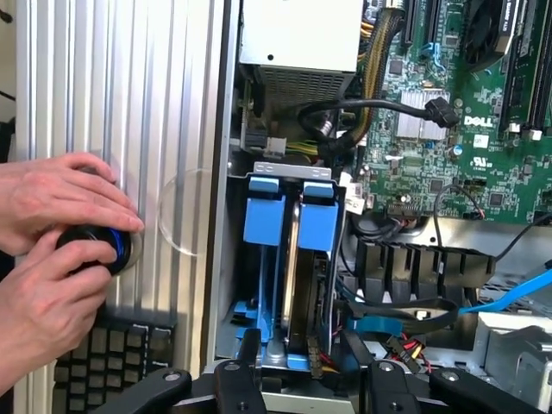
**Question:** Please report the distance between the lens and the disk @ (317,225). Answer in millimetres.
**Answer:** About 197 millimetres from the camera.

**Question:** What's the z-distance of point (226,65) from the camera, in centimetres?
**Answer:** Depth: 17.7 centimetres.

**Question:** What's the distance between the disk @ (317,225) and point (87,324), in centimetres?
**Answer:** Roughly 26.0 centimetres.

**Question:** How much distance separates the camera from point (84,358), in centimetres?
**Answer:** 34.9 centimetres or so.

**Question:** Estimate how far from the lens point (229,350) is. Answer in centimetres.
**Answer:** 21.4 centimetres.

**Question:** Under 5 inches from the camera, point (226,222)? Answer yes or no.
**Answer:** No

